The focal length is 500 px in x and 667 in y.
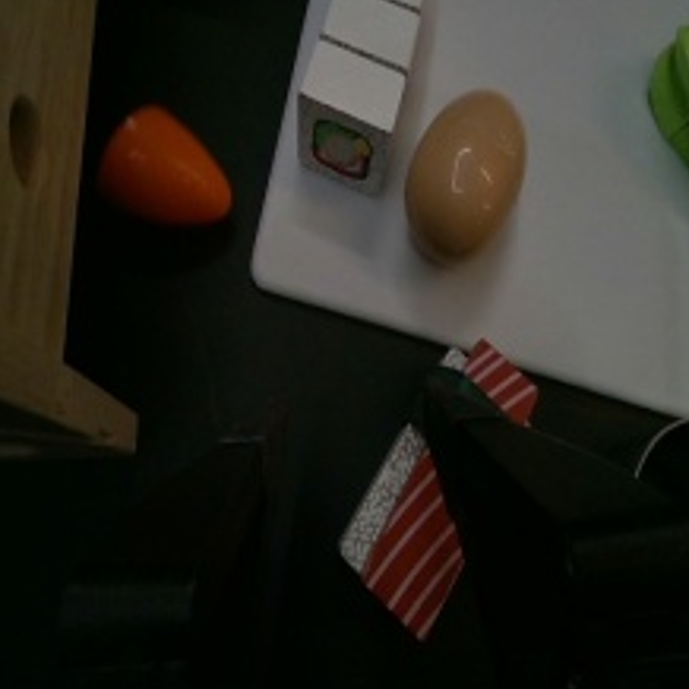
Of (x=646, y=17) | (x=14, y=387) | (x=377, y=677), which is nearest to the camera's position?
(x=14, y=387)

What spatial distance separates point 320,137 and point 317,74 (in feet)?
0.061

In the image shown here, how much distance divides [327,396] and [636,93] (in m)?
0.183

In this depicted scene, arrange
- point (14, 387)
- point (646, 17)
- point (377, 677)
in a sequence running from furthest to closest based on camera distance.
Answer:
point (646, 17)
point (377, 677)
point (14, 387)

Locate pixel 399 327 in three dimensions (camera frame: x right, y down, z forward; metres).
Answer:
(0.022, -0.005, 0.201)

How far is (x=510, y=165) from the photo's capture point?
7.05 inches

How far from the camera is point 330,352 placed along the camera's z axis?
198 millimetres

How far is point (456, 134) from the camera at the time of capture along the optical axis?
0.583 feet

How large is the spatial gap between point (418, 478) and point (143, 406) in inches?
4.14

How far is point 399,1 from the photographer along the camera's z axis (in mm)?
188

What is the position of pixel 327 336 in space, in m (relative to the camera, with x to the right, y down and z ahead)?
(-0.007, -0.002, 0.199)

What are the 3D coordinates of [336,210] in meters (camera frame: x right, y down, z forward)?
(-0.003, -0.042, 0.207)

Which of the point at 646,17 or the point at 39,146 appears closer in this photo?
the point at 39,146

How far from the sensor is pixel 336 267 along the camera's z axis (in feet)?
0.665

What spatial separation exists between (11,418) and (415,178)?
137 mm

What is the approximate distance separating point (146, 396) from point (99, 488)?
30 millimetres

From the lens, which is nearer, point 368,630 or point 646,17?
point 368,630

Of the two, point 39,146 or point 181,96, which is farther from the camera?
point 181,96

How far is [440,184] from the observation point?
0.576 ft

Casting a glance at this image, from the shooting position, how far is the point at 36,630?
0.565 feet

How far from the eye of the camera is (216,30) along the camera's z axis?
0.723ft

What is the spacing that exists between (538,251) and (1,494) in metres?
0.222

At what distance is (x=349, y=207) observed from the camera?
208mm
